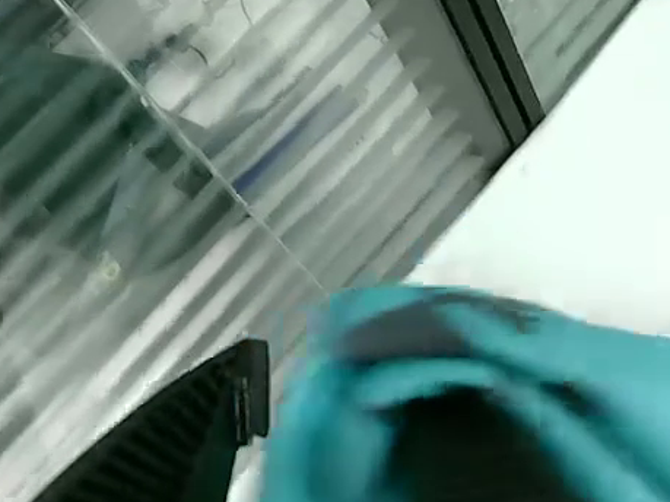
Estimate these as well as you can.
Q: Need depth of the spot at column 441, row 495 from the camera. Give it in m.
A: 0.089 m
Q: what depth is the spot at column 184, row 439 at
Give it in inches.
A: 4.0 in
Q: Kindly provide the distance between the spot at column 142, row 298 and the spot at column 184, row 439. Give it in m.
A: 0.384 m
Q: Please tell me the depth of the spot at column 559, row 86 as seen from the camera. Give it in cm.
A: 55.5 cm
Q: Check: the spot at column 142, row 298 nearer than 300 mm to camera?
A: no
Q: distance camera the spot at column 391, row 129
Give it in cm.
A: 52.3 cm
